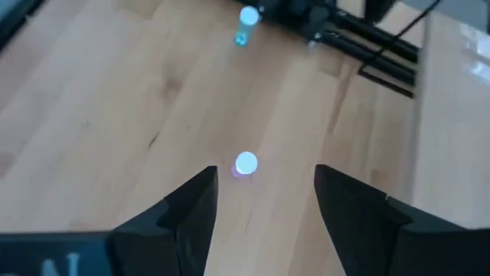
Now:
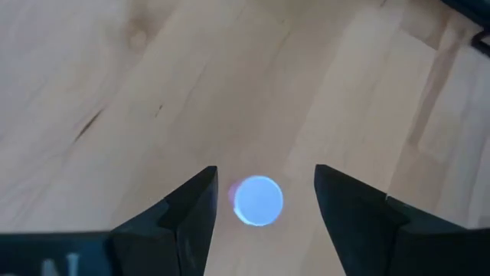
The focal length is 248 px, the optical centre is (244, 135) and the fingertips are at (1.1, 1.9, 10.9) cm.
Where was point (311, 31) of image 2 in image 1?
[267, 75]
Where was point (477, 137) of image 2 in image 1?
[366, 125]
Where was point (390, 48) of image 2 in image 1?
[312, 81]
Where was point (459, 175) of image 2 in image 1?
[358, 146]
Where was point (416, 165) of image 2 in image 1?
[333, 143]
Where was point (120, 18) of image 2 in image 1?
[160, 82]
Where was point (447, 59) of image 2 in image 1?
[345, 83]
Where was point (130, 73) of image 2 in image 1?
[170, 111]
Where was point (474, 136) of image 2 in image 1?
[365, 124]
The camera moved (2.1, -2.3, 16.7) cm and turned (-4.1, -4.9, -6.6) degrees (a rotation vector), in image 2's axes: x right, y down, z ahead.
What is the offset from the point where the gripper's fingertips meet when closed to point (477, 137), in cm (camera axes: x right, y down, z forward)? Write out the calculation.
Match in image 1: (366, 125)
Lens distortion: small
Corrected for the turn = (366, 125) rotated by (4.1, 4.9, 6.6) degrees = (395, 122)
Disparity in x = 395 - 477 = -82 px
Pixels from centre = 395 - 244 = 151 px
Depth = (focal length * move right - pixels from centre * move ahead) / disparity = (248 * 2.1 - 151 * 16.7) / (-82) = (520.8 - 2521.7) / (-82) = -2000.9 / (-82) = 24.4 cm
Right of the camera ≈ 23.3 cm
Down from the camera ≈ 0.2 cm
Offset = (right, down, depth) - fingertips = (23.3, 0.2, 24.4) - (1.1, 1.9, 10.9) = (22.2, -1.7, 13.5) cm
Between the fingers? no
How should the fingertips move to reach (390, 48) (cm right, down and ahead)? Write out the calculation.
Match in image 1: (312, 81)
Lens distortion: small
Corrected for the turn = (312, 81) rotated by (4.1, 4.9, 6.6) degrees = (344, 70)
Disparity in x = 344 - 390 = -46 px
Pixels from centre = 344 - 244 = 100 px
Depth = (focal length * move right - pixels from centre * move ahead) / disparity = (248 * 2.1 - 100 * 16.7) / (-46) = (520.8 - 1670) / (-46) = -1149.2 / (-46) = 25.0 cm
Right of the camera ≈ 15.0 cm
Down from the camera ≈ -8.8 cm
Offset = (right, down, depth) - fingertips = (15.0, -8.8, 25.0) - (1.1, 1.9, 10.9) = (13.9, -10.7, 14.1) cm
Between the fingers? no
